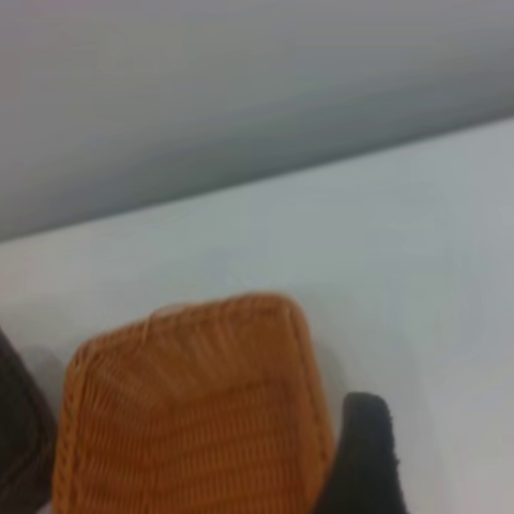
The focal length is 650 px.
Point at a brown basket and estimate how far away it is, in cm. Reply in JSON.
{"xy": [195, 412], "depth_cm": 55.6}
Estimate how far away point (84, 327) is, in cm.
64.4
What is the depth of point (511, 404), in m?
0.50
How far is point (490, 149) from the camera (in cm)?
64.6
